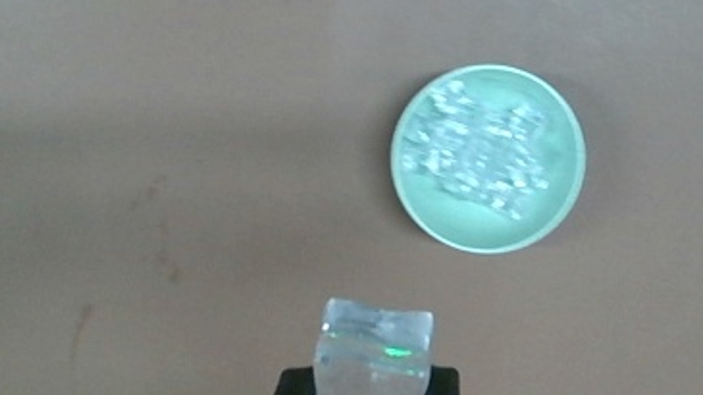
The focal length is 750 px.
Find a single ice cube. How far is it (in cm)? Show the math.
Position in the image: (372, 380)
Edges: (315, 375), (425, 392)
Apparent size = √((425 − 315)² + (392 − 375)²) = 111 px
True size ≈ 2.2 cm
Distance from the camera = focal length × true size ÷ apparent size = 750 × 2.2 ÷ 111 = 14.9 cm
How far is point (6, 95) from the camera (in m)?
0.57
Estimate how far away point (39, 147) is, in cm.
57.7
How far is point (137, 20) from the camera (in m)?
0.56
